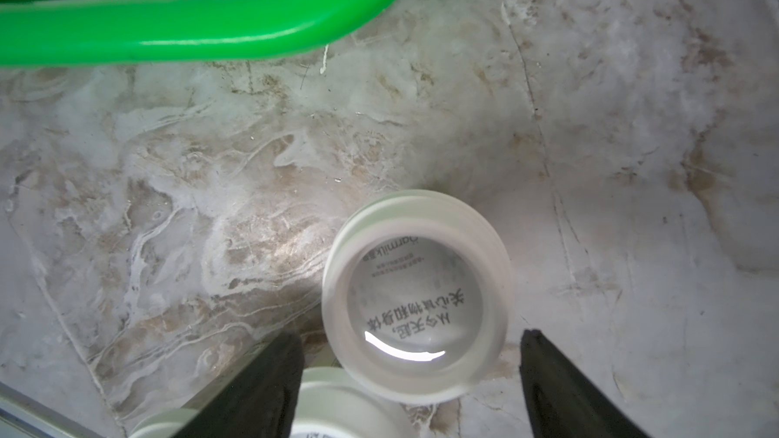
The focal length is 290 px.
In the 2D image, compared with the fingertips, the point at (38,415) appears lower.
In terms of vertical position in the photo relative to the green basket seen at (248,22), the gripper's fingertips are further down.
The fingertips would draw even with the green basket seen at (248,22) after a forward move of 0.02 m.
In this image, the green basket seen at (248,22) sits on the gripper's left.
